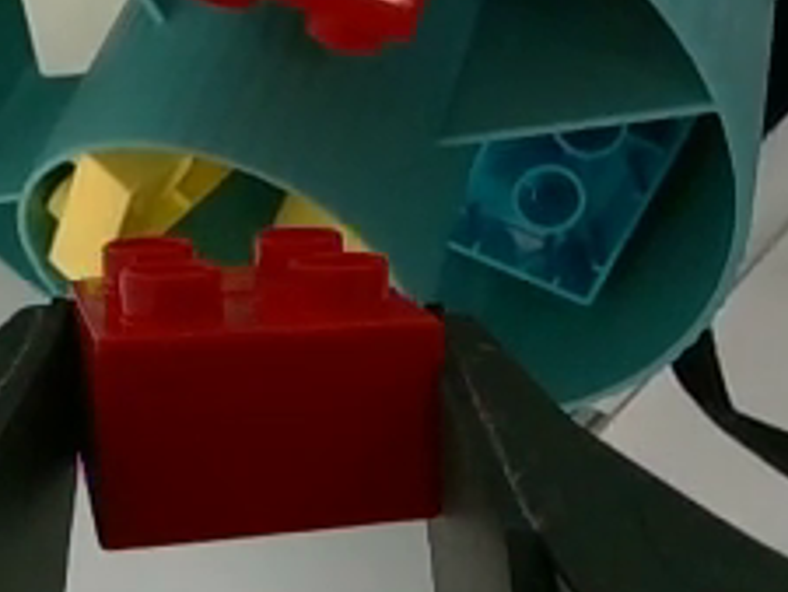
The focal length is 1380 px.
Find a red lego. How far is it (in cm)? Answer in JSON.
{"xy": [260, 397], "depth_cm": 12.0}
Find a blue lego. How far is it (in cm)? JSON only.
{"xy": [558, 201], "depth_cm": 25.1}
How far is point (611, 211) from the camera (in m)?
0.25
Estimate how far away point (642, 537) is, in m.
0.08
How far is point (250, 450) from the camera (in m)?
0.12
